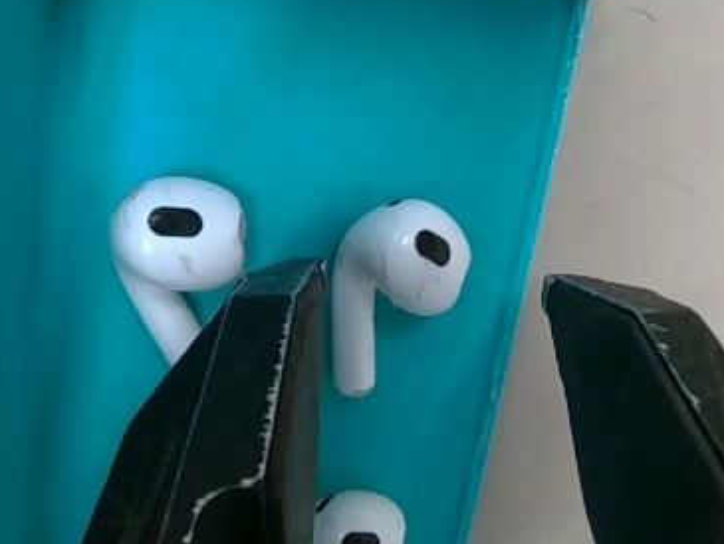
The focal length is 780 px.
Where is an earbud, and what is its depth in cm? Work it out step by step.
Pixel: (407, 253)
Endpoints: (334, 336), (450, 216)
Apparent size = √((450 − 334)² + (336 − 216)²) = 167 px
True size ≈ 2.3 cm
Depth = focal length × true size / apparent size = 780 × 2.3 / 167 = 10.7 cm
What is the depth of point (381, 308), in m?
0.115
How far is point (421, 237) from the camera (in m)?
0.102
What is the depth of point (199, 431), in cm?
6.5
